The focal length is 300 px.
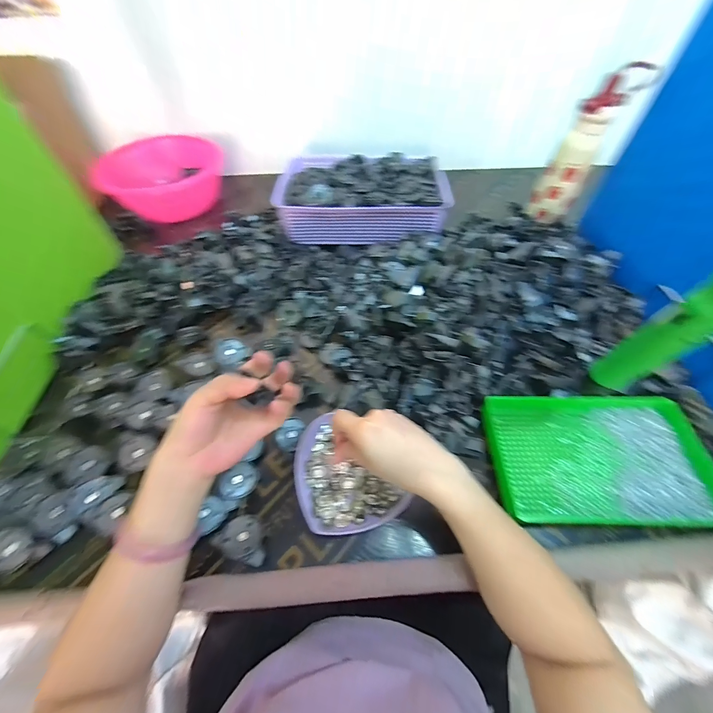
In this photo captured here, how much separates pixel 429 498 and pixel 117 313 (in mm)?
538

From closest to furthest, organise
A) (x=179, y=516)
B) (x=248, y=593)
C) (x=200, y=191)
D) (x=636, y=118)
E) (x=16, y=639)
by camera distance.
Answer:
(x=179, y=516) → (x=248, y=593) → (x=16, y=639) → (x=636, y=118) → (x=200, y=191)

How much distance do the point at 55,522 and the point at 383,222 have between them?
25.50 inches

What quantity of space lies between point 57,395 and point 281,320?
0.333 m

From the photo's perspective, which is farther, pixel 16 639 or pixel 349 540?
pixel 16 639

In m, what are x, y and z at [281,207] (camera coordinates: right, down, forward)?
(-0.141, -0.278, 0.568)

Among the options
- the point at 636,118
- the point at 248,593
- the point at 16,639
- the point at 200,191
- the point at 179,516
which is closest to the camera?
the point at 179,516

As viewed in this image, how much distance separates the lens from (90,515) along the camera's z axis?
0.336 meters

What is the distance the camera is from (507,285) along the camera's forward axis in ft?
1.463

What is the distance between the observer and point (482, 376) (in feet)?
1.383

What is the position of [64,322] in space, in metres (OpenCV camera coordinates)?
(-0.457, -0.053, 0.476)

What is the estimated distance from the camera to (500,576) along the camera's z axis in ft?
0.960

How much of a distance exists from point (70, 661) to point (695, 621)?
1.079m

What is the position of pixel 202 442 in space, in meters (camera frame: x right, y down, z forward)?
(-0.134, 0.075, 0.265)

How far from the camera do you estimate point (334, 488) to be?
372 millimetres

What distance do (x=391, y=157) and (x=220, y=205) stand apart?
41.5 centimetres

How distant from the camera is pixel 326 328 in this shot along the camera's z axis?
49.1cm

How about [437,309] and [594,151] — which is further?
[594,151]

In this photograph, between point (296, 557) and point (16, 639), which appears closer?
point (296, 557)

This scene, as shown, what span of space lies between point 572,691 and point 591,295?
49.0 centimetres

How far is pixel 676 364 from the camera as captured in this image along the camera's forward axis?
438mm

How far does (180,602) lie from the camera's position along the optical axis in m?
0.309

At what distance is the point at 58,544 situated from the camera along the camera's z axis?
0.339 metres
